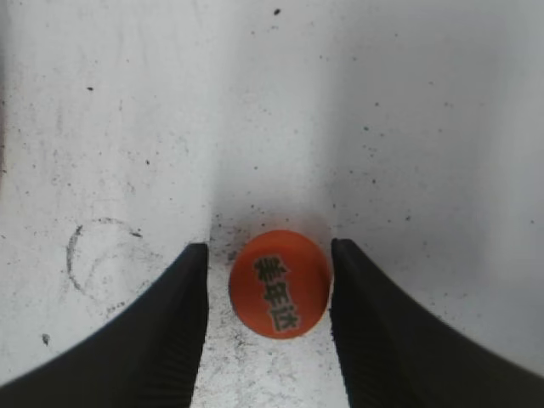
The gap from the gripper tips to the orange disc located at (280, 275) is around 0.6cm.
